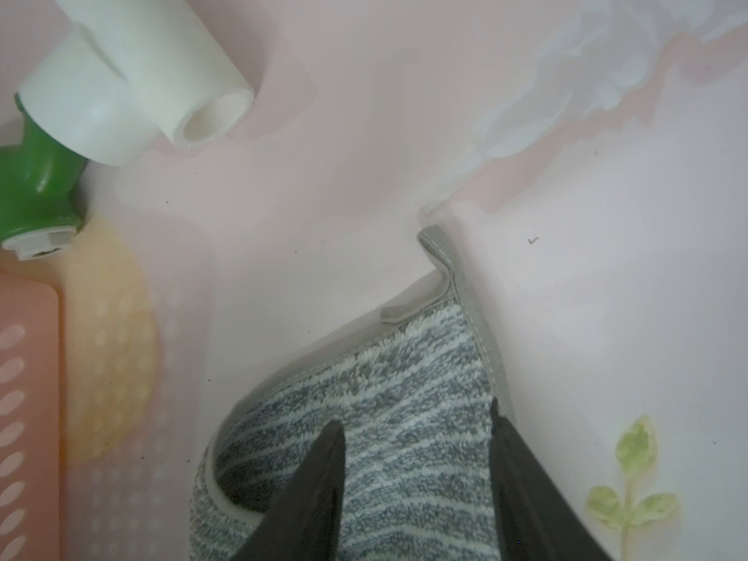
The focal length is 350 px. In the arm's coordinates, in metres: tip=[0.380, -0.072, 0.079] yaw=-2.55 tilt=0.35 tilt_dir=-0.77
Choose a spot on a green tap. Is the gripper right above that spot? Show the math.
Green tap: pixel (23, 186)
Spot straight below the gripper: (426, 345)
Gap right in the picture ≈ -0.164 m
Gap up in the picture ≈ 0.063 m
Picture right, in the arm's axes = (cos(yaw), sin(yaw)) = (cos(-2.55), sin(-2.55)) = (-0.830, -0.558)
Picture up, in the arm's axes = (-sin(yaw), cos(yaw)) = (0.558, -0.830)
Move = gap right * picture right + gap up * picture up = -0.164 * (-0.830, -0.558) + 0.063 * (0.558, -0.830) = (0.171, 0.039) m
New position = tip + move = (0.380, -0.072) + (0.171, 0.039) = (0.551, -0.033) m
Length of the move = sqrt(0.171^2 + 0.039^2) = 0.175 m
Lined up (within 0.02 m)? 0.175 >= 0.02, so no
